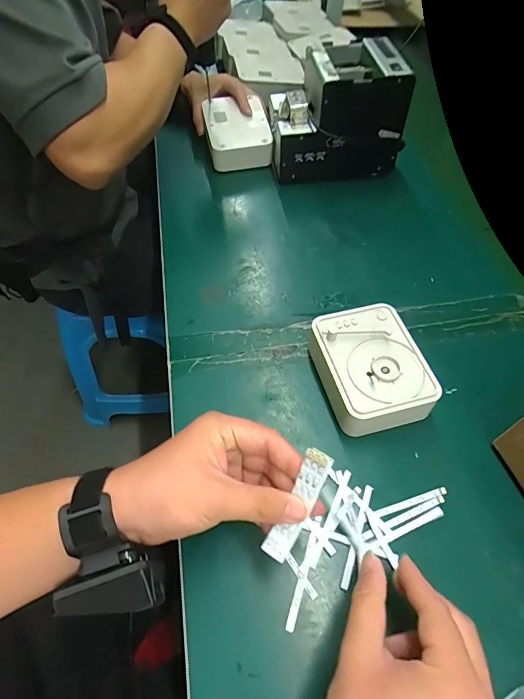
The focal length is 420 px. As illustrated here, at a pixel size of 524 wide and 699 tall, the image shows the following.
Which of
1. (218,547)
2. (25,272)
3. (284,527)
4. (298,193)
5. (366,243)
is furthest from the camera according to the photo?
(25,272)

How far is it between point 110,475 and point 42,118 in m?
0.382

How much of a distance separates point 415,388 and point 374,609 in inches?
7.72

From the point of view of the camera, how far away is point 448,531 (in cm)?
38.1

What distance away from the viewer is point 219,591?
0.337 meters

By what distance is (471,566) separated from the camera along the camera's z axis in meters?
0.367

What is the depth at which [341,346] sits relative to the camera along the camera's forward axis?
432 millimetres

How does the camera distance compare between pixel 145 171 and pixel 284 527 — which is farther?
pixel 145 171

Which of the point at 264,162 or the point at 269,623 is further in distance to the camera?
the point at 264,162

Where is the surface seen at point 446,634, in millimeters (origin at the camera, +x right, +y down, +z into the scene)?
(111, 171, 252)

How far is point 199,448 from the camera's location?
302 mm

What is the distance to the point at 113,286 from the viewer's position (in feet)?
2.481

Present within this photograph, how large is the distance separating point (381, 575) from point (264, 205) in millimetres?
510

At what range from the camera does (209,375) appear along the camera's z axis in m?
0.463

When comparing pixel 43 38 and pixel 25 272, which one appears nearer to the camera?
pixel 43 38

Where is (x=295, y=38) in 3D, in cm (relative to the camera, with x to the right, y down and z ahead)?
(6.6, -60.4, 81.5)

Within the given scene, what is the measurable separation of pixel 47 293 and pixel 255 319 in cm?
45.9

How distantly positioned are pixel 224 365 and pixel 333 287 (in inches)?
6.87

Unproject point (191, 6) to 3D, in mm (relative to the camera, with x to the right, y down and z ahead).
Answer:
(-86, -417, 511)

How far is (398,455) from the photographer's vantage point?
0.410m

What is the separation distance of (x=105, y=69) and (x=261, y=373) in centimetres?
36.7

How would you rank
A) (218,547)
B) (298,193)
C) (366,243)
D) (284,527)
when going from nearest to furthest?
(284,527)
(218,547)
(366,243)
(298,193)

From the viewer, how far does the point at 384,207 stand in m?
0.615
